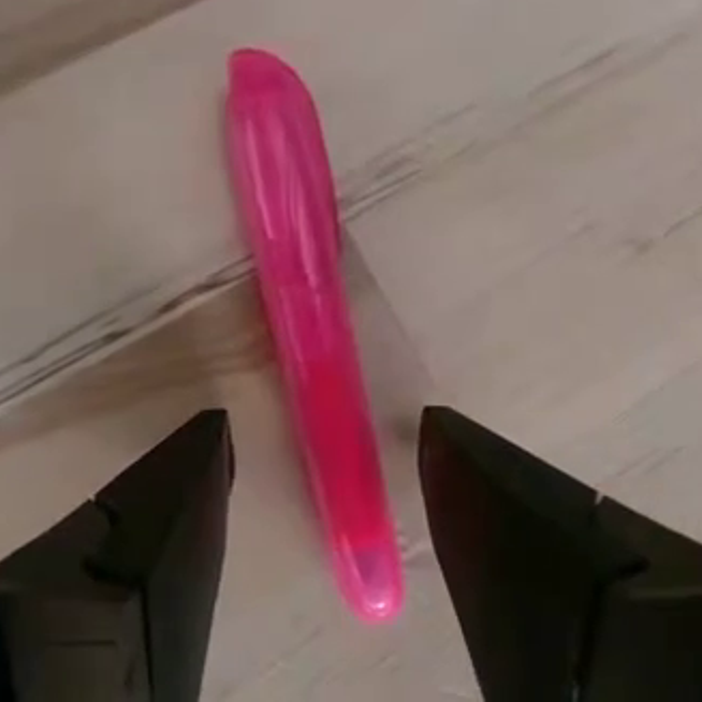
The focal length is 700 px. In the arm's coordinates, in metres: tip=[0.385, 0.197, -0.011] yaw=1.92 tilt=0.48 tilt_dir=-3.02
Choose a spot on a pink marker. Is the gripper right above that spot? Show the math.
Pink marker: at (305, 293)
Where the gripper would land: (334, 434)
Offset right in the image ~ -0.006 m
Offset up in the image ~ 0.021 m
Image right, in the arm's axes = (cos(yaw), sin(yaw)) = (cos(1.92), sin(1.92)) = (-0.342, 0.940)
Image up, in the arm's axes = (-sin(yaw), cos(yaw)) = (-0.940, -0.342)
Move = offset right * image right + offset up * image up = -0.006 * (-0.342, 0.940) + 0.021 * (-0.940, -0.342) = (-0.018, -0.013) m
Goal = tip + move = (0.385, 0.197) + (-0.018, -0.013) = (0.367, 0.184) m
Length of the move = sqrt((-0.018)**2 + (-0.013)**2) = 0.022 m
Lined up (within 0.02 m)? 0.022 >= 0.02, so no
